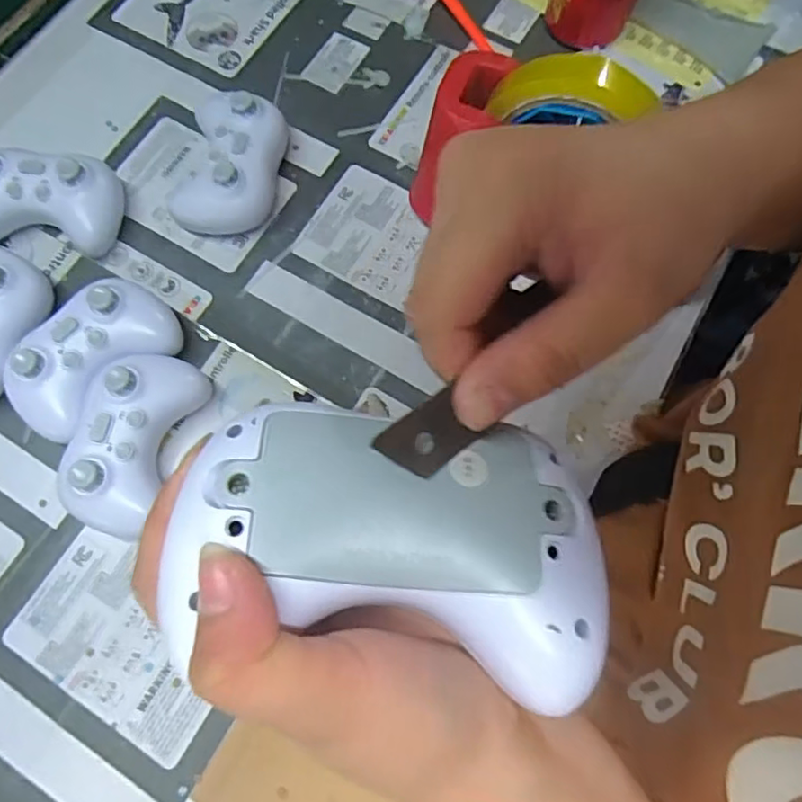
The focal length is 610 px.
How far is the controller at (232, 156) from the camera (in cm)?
45.1
